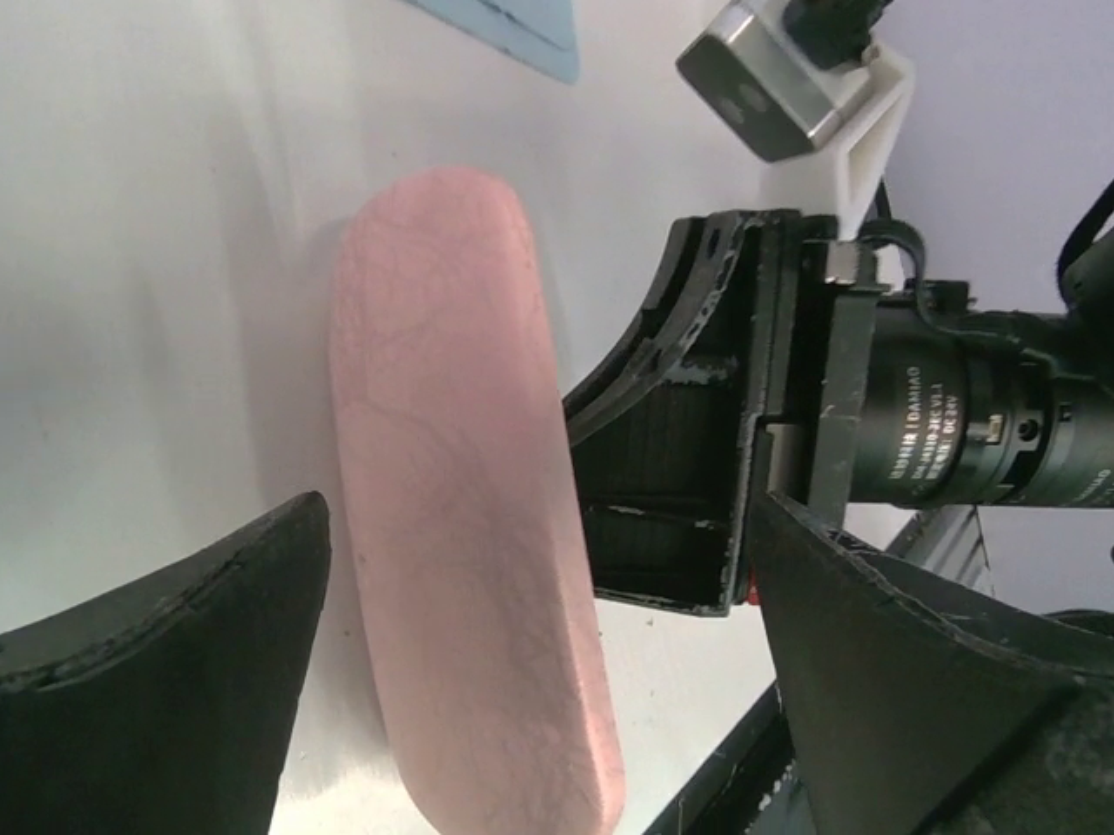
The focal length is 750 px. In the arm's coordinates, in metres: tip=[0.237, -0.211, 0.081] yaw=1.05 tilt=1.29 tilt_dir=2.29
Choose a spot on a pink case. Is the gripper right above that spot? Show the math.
Pink case: pixel (453, 442)
Going straight down, the gripper lands at: (320, 539)
Gap right in the image ≈ -0.007 m, ignoring height (the point only appears right of the landing spot because of the viewpoint)
Gap up in the image ≈ 0.016 m
Image right, in the arm's axes = (cos(yaw), sin(yaw)) = (cos(1.05), sin(1.05)) = (0.498, 0.867)
Image up, in the arm's axes = (-sin(yaw), cos(yaw)) = (-0.867, 0.498)
Move = gap right × image right + gap up × image up = -0.007 × (0.498, 0.867) + 0.016 × (-0.867, 0.498) = (-0.017, 0.002) m
New position = tip + move = (0.237, -0.211) + (-0.017, 0.002) = (0.220, -0.209) m
Length of the move = √((-0.017)² + 0.002²) = 0.017 m
Lined up (within 0.02 m)? 0.017 < 0.02, so yes
